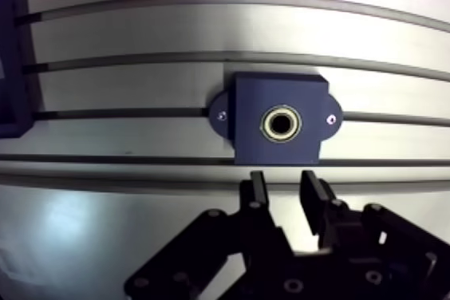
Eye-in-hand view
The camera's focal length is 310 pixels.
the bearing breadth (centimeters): 3.2
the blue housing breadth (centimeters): 7.8
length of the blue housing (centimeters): 12.0
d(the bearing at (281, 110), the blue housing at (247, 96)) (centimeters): 2.9
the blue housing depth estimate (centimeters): 23.6
